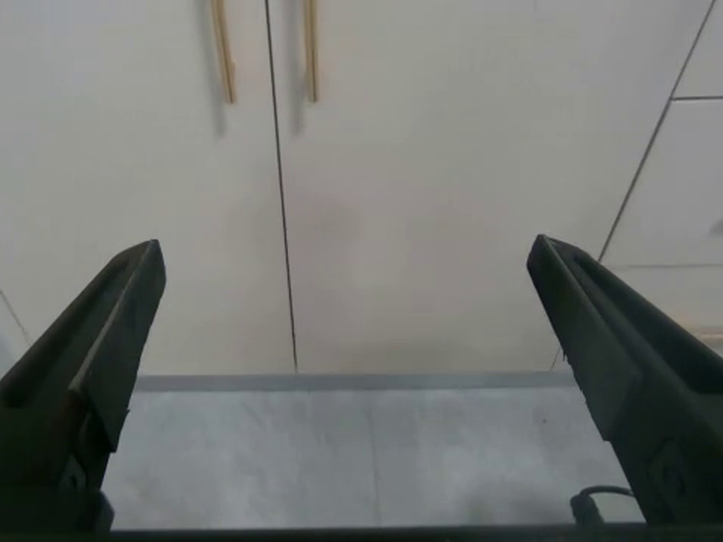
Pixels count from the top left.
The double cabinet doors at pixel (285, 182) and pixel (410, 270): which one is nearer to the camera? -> The double cabinet doors at pixel (285, 182)
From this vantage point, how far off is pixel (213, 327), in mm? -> 708 mm
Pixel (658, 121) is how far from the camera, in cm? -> 56.3 cm
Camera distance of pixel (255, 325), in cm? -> 71.5 cm
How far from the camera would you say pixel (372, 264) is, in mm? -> 658 mm
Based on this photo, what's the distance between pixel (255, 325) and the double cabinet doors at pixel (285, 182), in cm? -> 24.4 cm
